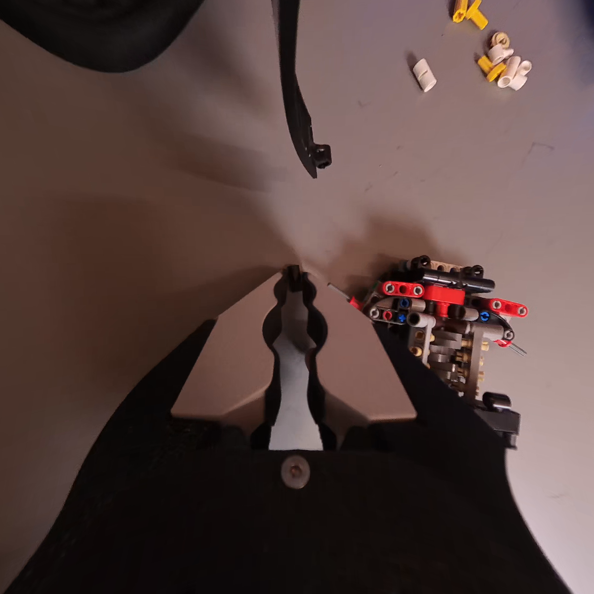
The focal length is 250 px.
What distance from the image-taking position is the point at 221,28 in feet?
0.503

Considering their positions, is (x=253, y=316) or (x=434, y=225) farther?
(x=434, y=225)

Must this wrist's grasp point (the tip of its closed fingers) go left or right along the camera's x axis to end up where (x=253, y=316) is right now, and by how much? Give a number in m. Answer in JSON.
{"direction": "left", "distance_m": 0.017}

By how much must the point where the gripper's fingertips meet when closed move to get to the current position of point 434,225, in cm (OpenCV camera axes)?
(9.2, -3.4, 1.4)

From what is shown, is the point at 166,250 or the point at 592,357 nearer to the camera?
the point at 166,250

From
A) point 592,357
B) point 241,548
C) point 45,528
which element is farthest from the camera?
point 592,357

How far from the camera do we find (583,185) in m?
0.179

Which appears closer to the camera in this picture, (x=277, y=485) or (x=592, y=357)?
(x=277, y=485)

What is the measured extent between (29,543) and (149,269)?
164mm

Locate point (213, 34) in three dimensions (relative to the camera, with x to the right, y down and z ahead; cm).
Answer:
(-5.1, -16.1, 15.3)

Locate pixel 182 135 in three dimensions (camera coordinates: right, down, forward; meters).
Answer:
(-0.069, -0.097, 0.150)

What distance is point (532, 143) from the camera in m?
0.175

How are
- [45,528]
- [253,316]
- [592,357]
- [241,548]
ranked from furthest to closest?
[592,357] > [45,528] > [253,316] > [241,548]

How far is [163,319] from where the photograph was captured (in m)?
0.148

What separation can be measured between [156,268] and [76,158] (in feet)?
0.252

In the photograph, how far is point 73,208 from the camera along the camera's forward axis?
14.3 cm

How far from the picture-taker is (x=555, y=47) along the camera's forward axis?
0.178 m

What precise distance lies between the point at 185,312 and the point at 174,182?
7.8 centimetres

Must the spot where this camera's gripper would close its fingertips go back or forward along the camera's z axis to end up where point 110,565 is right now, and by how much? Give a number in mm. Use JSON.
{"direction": "back", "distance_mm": 114}

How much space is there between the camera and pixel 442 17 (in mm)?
169

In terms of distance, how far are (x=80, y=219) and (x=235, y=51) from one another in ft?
0.453

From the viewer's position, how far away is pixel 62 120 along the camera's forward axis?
5.63 inches

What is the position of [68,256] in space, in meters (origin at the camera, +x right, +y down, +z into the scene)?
(-0.130, -0.023, 0.142)

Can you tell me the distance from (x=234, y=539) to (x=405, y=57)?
0.250m

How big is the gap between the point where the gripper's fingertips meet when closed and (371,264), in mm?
49

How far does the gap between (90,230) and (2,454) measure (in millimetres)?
132

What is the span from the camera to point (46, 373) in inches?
5.51
